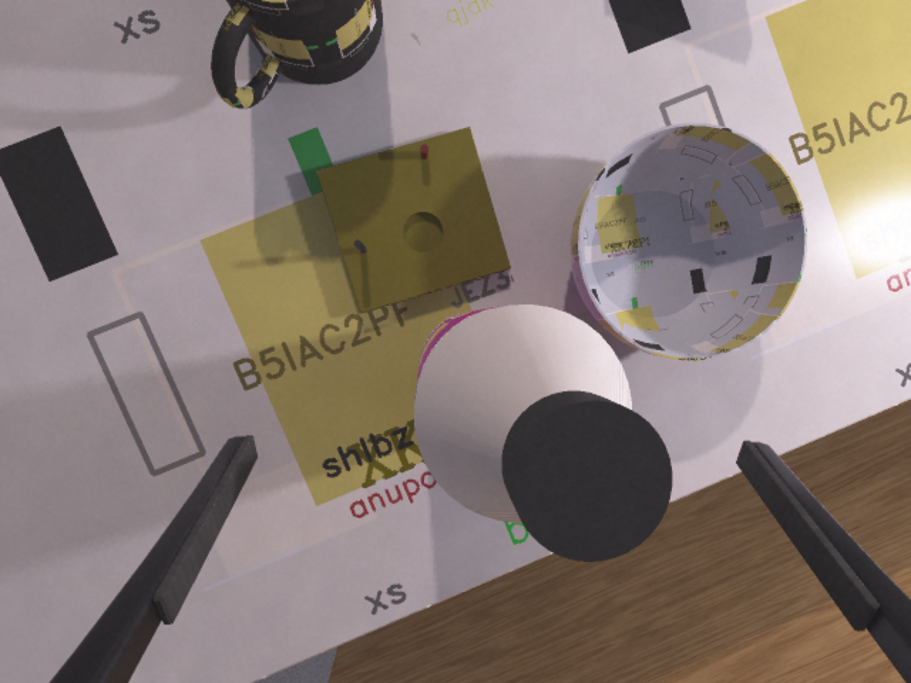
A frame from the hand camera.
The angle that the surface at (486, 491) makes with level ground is 64°.
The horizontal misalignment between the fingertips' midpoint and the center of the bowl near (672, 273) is 0.138 meters.
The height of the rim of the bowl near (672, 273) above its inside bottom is 0.047 meters.
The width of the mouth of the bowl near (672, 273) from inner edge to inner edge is 0.117 meters.
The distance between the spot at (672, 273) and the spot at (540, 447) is 0.252 meters.
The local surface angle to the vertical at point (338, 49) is 0°.
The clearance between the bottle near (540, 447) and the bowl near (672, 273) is 0.032 meters.
